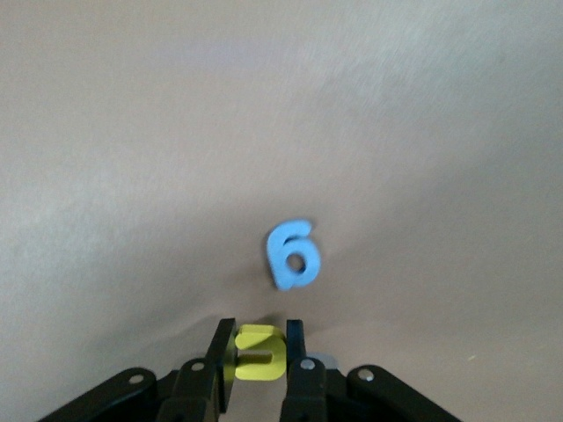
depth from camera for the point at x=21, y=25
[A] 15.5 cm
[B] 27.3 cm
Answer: [A] 15.5 cm
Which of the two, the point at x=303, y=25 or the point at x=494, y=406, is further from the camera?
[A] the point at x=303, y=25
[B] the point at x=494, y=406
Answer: [B] the point at x=494, y=406
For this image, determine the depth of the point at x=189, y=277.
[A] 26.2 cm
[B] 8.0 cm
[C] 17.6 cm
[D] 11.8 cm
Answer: [C] 17.6 cm
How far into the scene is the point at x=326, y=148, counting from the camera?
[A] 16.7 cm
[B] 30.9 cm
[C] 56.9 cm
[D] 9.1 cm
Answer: [A] 16.7 cm
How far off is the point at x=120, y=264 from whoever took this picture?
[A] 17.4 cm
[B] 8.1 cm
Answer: [A] 17.4 cm
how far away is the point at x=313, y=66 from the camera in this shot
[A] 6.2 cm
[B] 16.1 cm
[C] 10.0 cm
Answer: [B] 16.1 cm
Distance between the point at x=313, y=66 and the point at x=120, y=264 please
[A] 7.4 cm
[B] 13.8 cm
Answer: [B] 13.8 cm
